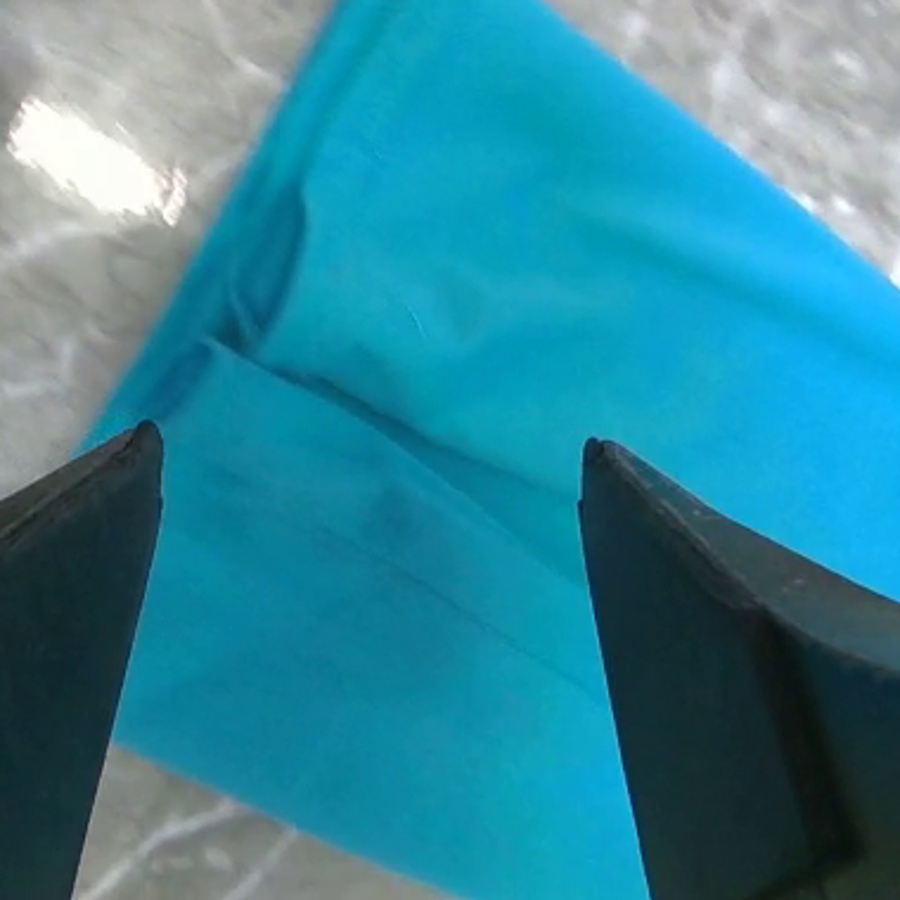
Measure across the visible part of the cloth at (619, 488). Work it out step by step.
Actual span ≈ 22.7 cm
Edge pixels: (339, 845), (826, 227)
Span in the image = √((826 - 339)² + (845 - 227)²) = 787 px
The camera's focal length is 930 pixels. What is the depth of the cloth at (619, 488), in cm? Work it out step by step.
Distance = focal length × actual span / span in the image = 930 × 22.7 / 787 = 26.8 cm
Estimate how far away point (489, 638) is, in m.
0.257
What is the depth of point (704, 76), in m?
0.272
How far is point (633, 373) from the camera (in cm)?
26.9
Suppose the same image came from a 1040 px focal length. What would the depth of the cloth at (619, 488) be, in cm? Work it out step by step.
Distance = focal length × actual span / span in the image = 1040 × 22.7 / 787 = 30.0 cm
